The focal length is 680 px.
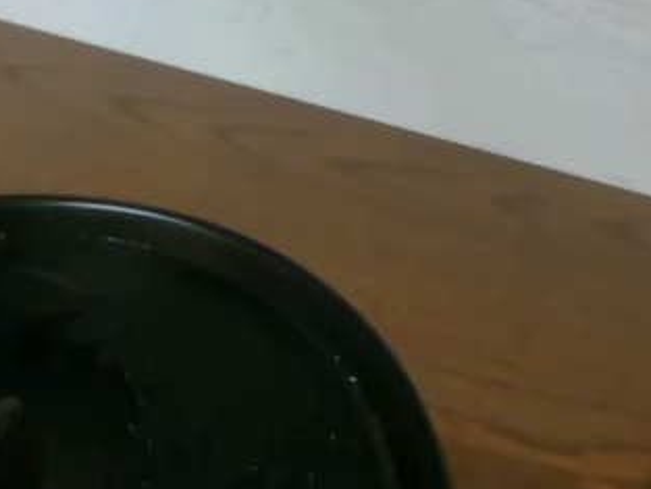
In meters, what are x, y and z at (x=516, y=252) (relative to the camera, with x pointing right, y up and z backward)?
(0.135, -0.005, -0.472)

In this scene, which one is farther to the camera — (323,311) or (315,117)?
(315,117)

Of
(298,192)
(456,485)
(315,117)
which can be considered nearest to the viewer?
(456,485)

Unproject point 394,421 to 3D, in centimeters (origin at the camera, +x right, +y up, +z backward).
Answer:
(3.3, -8.2, -32.0)

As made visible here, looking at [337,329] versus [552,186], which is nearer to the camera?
[337,329]

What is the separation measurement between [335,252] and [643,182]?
312 mm

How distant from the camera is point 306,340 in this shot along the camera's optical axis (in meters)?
0.359

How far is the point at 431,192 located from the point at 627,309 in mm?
166

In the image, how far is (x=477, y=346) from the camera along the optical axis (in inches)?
15.08

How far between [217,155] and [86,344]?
219 mm

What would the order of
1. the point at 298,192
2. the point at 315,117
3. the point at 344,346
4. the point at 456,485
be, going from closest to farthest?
the point at 456,485 → the point at 344,346 → the point at 298,192 → the point at 315,117

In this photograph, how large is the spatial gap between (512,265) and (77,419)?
287 mm

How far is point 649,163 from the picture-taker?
567mm

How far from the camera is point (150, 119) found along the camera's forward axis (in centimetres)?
54.7

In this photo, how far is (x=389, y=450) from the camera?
0.309 meters

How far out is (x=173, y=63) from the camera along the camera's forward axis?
0.642 meters

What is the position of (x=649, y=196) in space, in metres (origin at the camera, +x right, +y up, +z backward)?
(0.288, 0.043, -0.582)

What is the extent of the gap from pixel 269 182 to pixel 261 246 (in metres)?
0.108

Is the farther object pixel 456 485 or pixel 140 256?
pixel 140 256

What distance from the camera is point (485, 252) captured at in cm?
46.5

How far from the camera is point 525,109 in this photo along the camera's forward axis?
1.879ft

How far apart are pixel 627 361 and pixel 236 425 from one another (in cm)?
23.1

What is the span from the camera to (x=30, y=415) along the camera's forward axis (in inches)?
11.76
